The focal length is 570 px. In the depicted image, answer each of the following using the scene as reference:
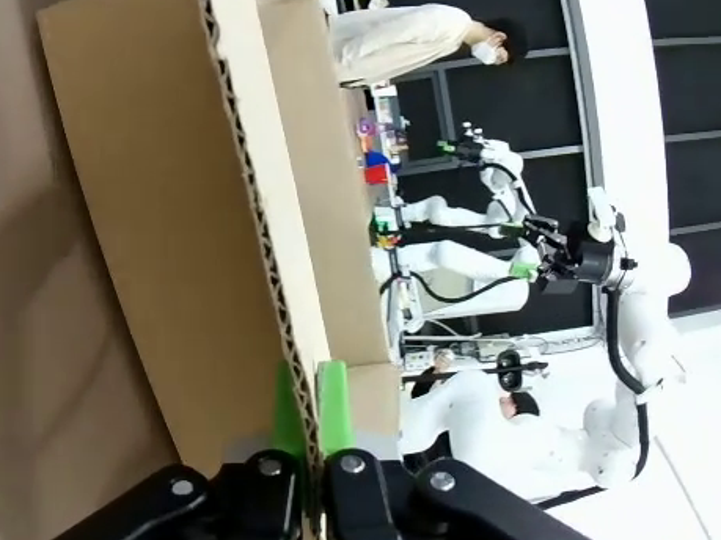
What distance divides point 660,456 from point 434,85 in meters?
3.562

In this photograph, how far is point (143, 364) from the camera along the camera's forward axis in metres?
0.257

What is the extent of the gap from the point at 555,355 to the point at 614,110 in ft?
8.274

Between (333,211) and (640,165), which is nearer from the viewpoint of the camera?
(333,211)

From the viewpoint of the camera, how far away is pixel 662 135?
4431 mm

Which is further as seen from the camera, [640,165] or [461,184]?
[461,184]

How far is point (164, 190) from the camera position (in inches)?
8.45

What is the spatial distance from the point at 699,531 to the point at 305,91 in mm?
3849

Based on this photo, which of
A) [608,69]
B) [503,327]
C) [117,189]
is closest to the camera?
[117,189]

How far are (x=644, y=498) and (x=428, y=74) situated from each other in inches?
149.42

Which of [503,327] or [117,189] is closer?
[117,189]

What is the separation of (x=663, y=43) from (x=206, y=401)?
5148 millimetres

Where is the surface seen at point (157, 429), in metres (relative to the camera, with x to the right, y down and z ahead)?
(-0.106, 0.086, 0.282)

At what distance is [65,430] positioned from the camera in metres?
0.205

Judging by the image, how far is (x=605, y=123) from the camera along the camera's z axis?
175.01 inches

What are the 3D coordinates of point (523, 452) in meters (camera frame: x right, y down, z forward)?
(0.348, 0.384, 1.129)

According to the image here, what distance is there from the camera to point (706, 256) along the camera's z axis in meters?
4.863

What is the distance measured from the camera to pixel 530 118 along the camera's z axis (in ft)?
15.634

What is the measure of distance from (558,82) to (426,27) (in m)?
2.801

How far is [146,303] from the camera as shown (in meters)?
0.240

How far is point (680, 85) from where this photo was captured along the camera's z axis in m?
4.278

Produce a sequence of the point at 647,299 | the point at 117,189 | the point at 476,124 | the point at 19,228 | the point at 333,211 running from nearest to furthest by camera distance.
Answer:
the point at 19,228
the point at 117,189
the point at 333,211
the point at 647,299
the point at 476,124

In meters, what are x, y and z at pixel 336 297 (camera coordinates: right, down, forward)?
(-0.019, 0.022, 0.456)
